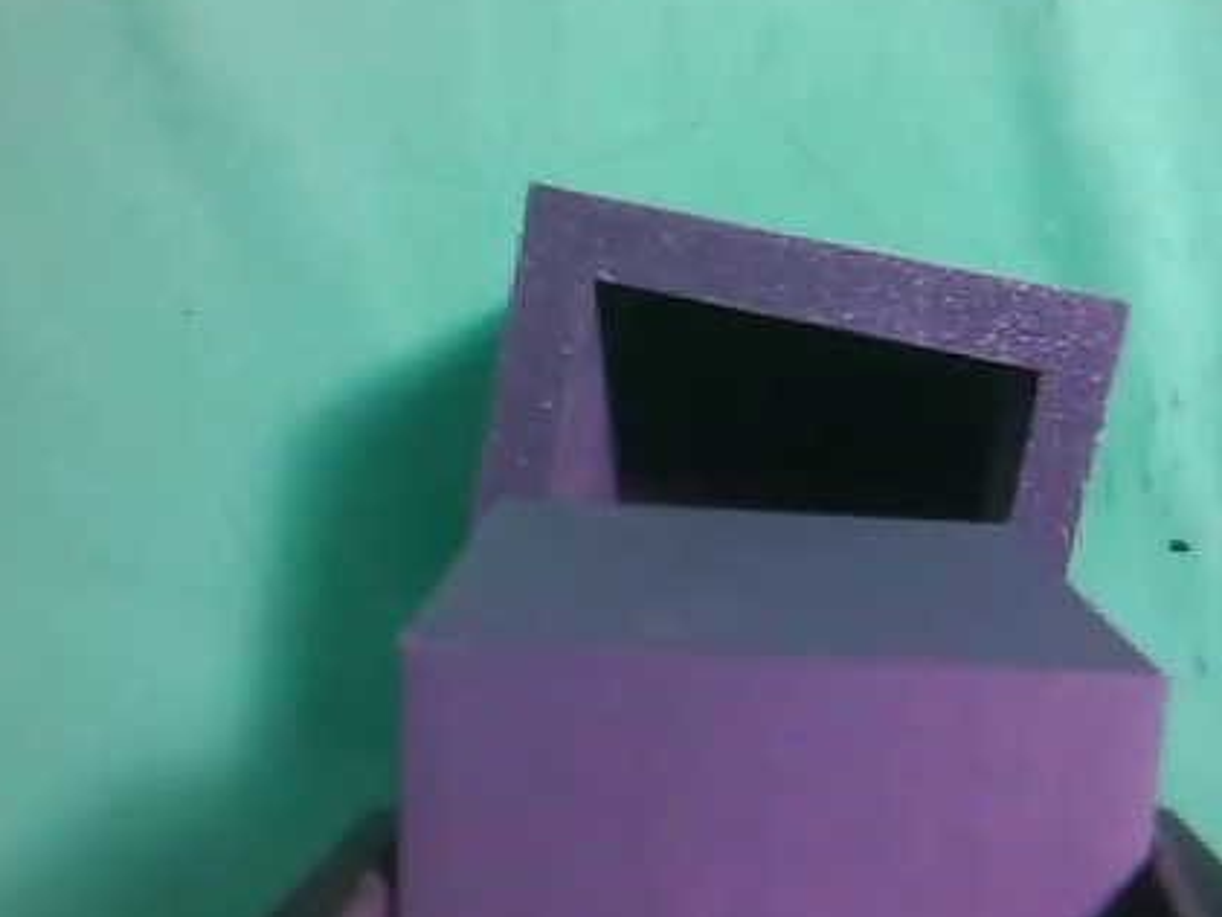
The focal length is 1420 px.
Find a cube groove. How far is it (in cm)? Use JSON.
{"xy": [817, 416], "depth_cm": 25.6}
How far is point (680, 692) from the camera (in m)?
0.10
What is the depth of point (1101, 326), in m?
0.18
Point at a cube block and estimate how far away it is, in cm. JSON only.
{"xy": [779, 912], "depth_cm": 10.2}
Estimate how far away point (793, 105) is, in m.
0.26
